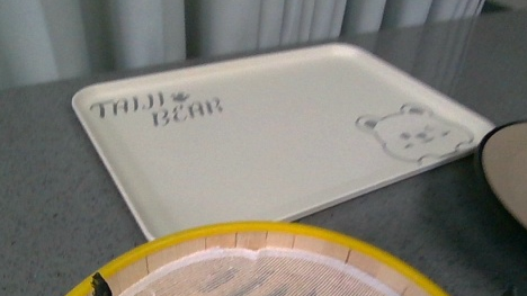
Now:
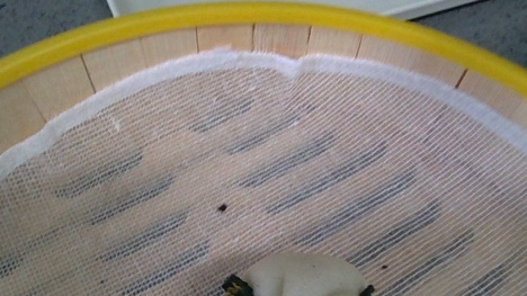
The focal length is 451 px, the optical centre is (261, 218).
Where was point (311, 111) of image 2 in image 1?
[266, 279]
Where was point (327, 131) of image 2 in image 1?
[276, 289]
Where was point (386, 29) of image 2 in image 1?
[302, 233]
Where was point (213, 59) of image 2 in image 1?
[209, 253]
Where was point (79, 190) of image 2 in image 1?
out of view
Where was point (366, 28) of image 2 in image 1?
[292, 233]
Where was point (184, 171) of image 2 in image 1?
out of view
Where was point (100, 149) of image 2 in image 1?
out of view
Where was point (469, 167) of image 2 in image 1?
out of view
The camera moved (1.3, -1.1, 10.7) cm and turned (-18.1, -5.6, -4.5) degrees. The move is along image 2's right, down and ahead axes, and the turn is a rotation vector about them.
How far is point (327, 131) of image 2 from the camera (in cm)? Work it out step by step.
Same point in image 1: (276, 289)
Lens distortion: small
With the camera's turn undone = (276, 289) rotated by (18.1, 5.6, 4.5) degrees = (321, 148)
Shift in y = 148 − 131 = 17 px
Pixels from centre = 148 − 218 = -70 px
Depth = (focal length × move down − pixels from centre × move ahead) ÷ shift = (451 × (-1.1) − (-70) × 10.7) ÷ 17 = (-496.1 − (-749)) ÷ 17 = 252.9 ÷ 17 = 14.9 cm
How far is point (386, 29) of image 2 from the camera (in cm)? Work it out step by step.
Same point in image 1: (302, 233)
Lens distortion: small
With the camera's turn undone = (302, 233) rotated by (18.1, 5.6, 4.5) degrees = (354, 91)
Shift in y = 91 − 29 = 62 px
Pixels from centre = 91 − 218 = -127 px
Depth = (focal length × move down − pixels from centre × move ahead) ÷ shift = (451 × (-1.1) − (-127) × 10.7) ÷ 62 = (-496.1 − (-1358.9)) ÷ 62 = 862.8 ÷ 62 = 13.9 cm
